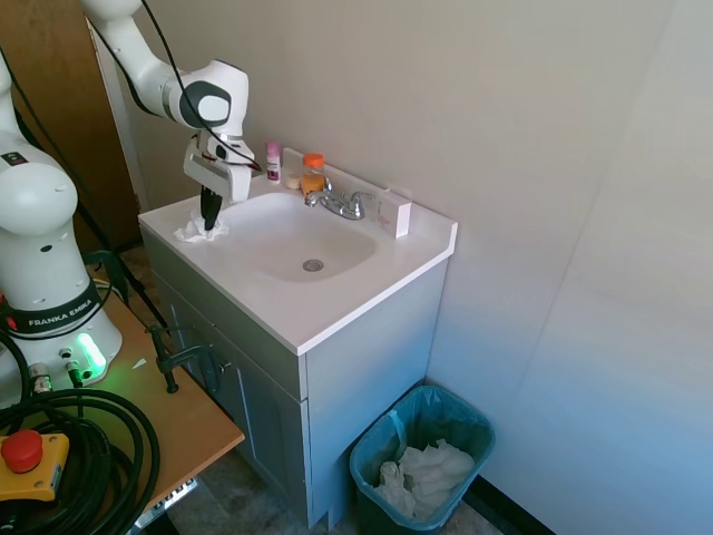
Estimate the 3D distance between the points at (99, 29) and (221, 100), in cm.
20.7
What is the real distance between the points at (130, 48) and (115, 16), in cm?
13.5
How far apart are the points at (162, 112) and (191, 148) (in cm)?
15.4
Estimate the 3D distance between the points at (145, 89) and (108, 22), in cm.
14.8
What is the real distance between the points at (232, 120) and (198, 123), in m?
0.09
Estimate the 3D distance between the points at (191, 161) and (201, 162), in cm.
3.6
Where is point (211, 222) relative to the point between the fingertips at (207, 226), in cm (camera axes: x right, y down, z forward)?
1.2, -0.9, -1.4
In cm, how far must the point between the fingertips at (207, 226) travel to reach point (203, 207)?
4.4
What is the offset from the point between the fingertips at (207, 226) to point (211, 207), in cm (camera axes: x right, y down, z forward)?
2.0, -3.8, -3.7
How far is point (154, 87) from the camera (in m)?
0.79
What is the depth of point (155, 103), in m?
0.80
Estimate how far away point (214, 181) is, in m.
0.92
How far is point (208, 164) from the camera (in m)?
0.93
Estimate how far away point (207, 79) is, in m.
0.80
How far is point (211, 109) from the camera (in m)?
0.80
